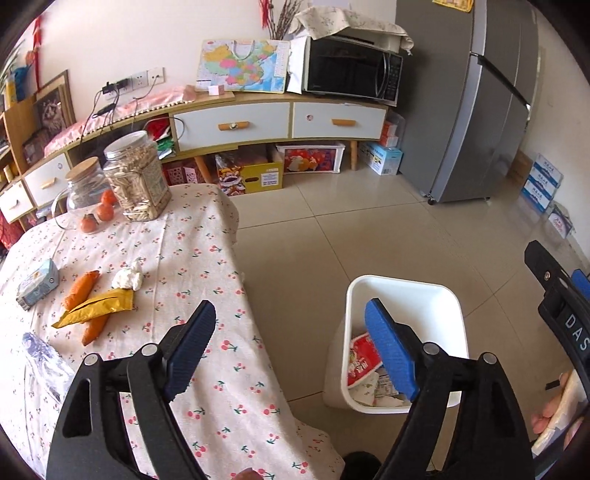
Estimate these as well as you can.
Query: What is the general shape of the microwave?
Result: A rectangular box
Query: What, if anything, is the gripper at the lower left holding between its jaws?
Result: It does not appear to be holding anything.
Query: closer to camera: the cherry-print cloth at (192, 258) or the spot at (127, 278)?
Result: The spot at (127, 278)
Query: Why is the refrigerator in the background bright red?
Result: It is not red; it is grey.
